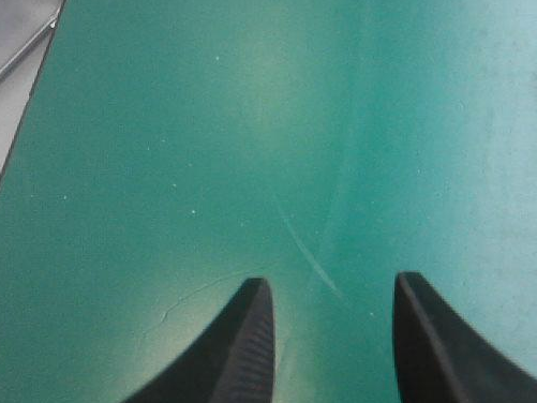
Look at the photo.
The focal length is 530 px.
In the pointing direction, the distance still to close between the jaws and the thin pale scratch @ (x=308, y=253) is 12.7cm.
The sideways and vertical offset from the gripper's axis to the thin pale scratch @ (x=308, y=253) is 1.0cm left and 5.5cm down.
